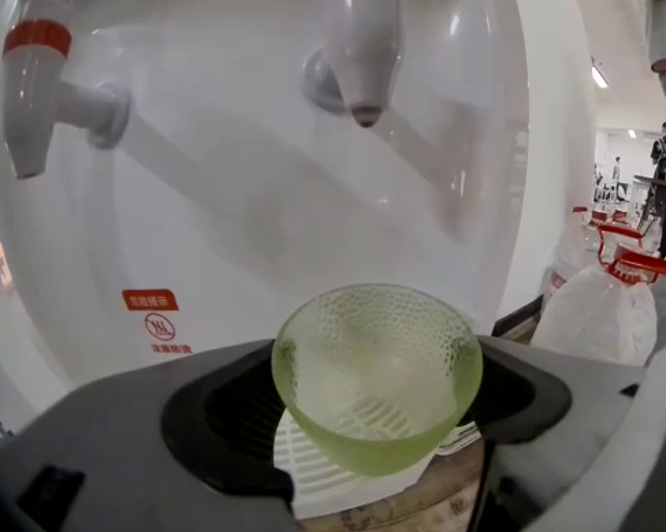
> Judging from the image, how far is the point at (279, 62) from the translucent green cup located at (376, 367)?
15.4 centimeters
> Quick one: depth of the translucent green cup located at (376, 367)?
10.5 centimeters
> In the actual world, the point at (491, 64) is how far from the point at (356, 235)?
13.8 centimeters
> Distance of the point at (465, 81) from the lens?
7.2 centimeters
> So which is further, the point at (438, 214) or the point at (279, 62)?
The point at (438, 214)
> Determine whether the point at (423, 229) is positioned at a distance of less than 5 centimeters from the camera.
No
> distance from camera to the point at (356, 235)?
10.4 centimeters
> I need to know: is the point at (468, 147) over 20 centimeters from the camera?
No
